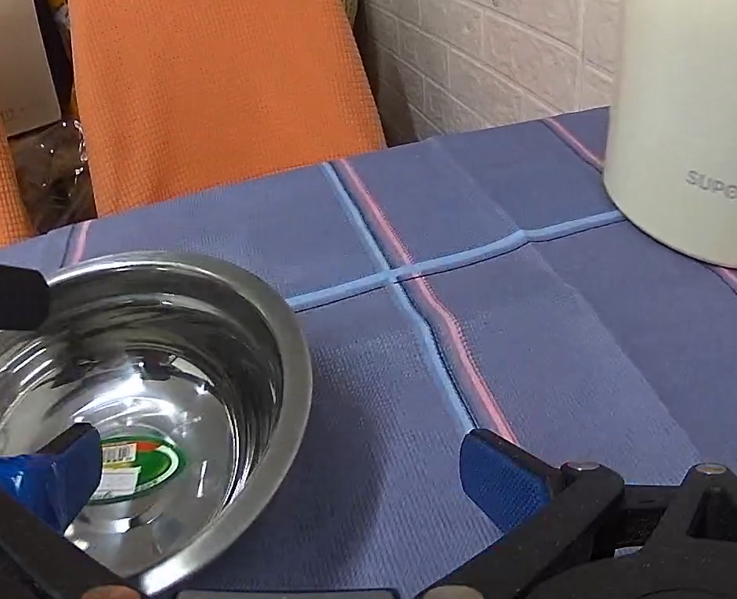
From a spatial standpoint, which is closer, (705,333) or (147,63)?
(705,333)

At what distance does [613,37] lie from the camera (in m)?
0.451

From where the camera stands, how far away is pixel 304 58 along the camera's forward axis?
2.356 ft

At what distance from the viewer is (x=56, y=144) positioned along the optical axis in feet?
2.858

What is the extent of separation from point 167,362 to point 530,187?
216 mm

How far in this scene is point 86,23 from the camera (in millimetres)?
612

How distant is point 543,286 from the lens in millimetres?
248

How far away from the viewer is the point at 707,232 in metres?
0.251

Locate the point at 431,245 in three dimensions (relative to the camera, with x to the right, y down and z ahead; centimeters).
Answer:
(3.0, -2.5, 27.6)

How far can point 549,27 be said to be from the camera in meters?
0.534

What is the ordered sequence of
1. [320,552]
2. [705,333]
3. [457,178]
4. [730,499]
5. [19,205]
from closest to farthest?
[730,499] < [320,552] < [705,333] < [457,178] < [19,205]

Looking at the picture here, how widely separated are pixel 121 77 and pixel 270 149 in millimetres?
215

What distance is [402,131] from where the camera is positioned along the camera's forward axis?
1018 millimetres

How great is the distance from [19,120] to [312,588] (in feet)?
3.258

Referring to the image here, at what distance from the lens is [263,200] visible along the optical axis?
0.317 m

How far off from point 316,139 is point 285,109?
5.8cm

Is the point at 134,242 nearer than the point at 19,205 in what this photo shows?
Yes

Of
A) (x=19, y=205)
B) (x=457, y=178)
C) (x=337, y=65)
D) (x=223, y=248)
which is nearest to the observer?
(x=223, y=248)

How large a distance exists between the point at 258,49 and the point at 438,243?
539 mm

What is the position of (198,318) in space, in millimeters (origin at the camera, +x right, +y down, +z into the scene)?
(-55, 6, 186)

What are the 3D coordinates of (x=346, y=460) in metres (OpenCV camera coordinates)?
(-0.006, 0.053, 0.188)

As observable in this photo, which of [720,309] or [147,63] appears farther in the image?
[147,63]

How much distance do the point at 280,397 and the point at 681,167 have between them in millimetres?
222
